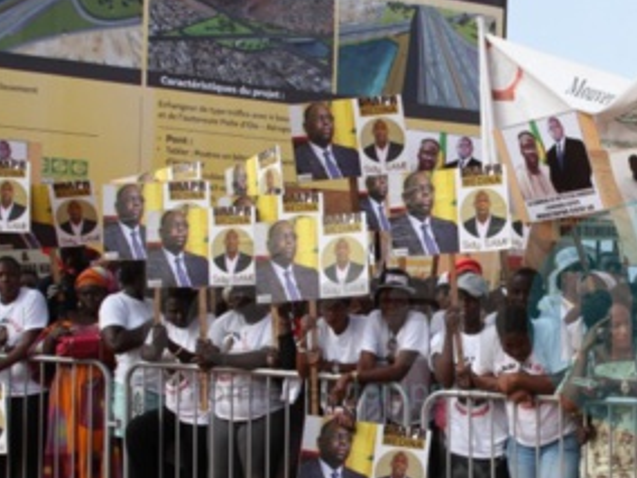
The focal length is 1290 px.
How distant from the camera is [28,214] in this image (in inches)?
394

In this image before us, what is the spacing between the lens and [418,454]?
24.6 ft

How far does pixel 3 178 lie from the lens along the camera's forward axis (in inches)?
393

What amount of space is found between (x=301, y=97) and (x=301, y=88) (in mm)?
141

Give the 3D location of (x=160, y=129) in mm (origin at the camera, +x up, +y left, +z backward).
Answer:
(1593, 2278, -19353)

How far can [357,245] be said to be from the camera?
774 centimetres

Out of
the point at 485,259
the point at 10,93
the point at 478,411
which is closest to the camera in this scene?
the point at 478,411

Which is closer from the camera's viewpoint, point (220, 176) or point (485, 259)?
point (485, 259)

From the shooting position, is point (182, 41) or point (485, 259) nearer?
point (485, 259)

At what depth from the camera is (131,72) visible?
19160mm

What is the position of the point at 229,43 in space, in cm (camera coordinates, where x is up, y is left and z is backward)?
(294, 131, -2000)

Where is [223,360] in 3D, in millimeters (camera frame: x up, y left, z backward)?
(-796, 619, -8545)

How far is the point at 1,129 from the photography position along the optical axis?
18.1 metres

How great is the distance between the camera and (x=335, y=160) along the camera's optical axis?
8.77 meters

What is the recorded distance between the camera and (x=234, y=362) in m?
8.50

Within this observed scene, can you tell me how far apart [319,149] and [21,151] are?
4338mm

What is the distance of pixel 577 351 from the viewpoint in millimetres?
6894

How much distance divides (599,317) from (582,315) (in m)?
0.14

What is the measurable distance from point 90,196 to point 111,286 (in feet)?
3.79

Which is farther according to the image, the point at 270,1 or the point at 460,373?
the point at 270,1

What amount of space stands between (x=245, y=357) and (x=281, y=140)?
39.2ft

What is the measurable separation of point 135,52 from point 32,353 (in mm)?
10242

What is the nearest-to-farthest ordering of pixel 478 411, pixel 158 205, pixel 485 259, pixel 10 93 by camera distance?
pixel 478 411
pixel 158 205
pixel 485 259
pixel 10 93
